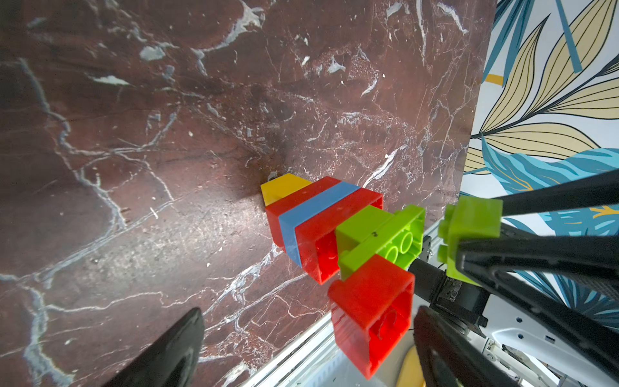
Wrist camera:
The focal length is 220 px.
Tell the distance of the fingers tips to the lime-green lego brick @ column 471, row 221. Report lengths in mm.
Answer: 89 mm
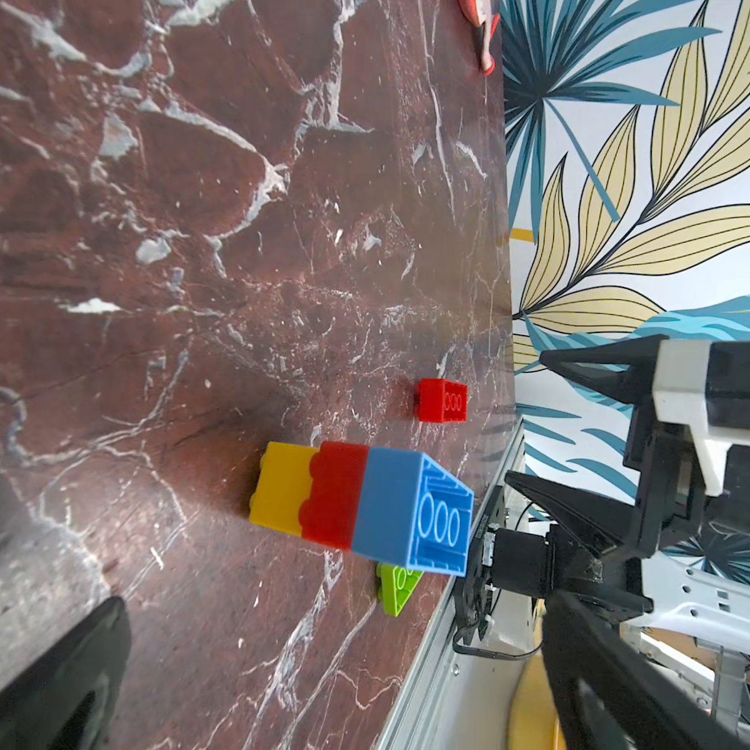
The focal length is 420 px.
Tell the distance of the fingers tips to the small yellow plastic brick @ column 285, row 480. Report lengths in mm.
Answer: 74 mm
